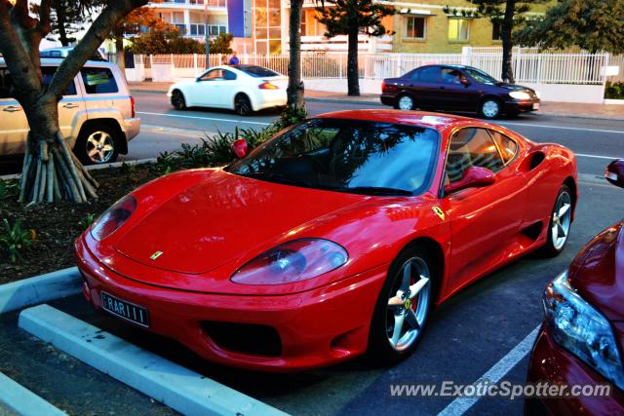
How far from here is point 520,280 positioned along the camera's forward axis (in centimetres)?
514

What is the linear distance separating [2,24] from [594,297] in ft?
19.6

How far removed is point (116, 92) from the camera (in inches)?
399

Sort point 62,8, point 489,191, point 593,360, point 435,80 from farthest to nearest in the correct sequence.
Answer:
point 62,8 → point 435,80 → point 489,191 → point 593,360

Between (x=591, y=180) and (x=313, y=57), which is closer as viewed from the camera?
(x=591, y=180)

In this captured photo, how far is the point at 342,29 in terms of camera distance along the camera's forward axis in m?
25.7

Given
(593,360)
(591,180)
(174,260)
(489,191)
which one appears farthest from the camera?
(591,180)

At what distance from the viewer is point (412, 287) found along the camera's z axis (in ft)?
12.3

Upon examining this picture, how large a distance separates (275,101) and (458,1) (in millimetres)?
24129

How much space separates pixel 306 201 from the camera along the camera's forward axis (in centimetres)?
383

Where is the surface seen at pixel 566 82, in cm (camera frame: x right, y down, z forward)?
(969, -478, 2392)

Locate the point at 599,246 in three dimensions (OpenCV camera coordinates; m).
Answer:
(1.22, 0.17, 2.68)

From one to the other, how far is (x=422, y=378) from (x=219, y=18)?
60933mm

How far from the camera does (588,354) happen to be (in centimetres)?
214

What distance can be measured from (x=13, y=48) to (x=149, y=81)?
35.3 meters

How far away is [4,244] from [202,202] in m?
2.01

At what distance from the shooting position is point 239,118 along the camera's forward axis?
1844 cm

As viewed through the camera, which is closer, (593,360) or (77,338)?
(593,360)

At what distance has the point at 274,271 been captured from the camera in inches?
125

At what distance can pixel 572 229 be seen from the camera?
22.0 feet

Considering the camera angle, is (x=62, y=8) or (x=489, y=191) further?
(x=62, y=8)

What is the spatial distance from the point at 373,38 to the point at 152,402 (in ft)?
118

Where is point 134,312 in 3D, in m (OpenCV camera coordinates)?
(-0.93, 0.55, 3.30)
